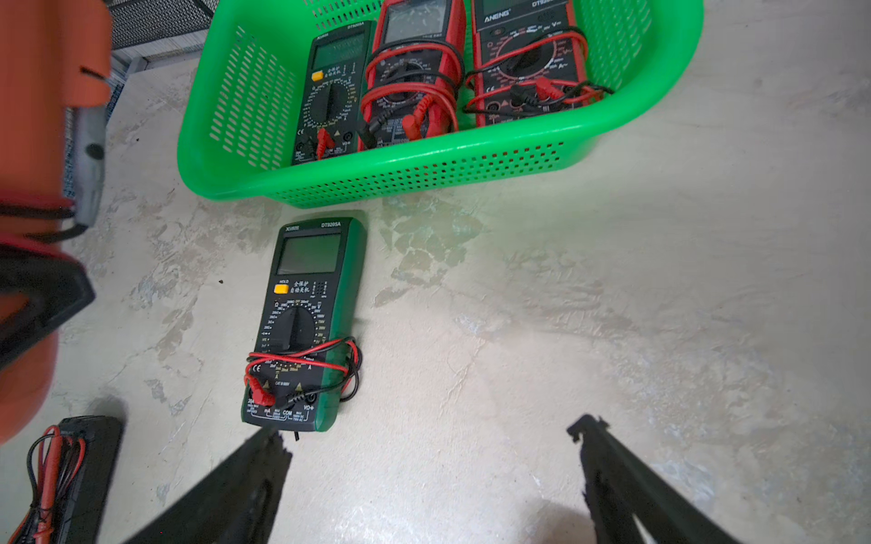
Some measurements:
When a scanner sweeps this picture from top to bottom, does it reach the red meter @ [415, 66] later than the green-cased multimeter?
no
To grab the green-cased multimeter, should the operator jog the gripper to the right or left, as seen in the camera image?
left
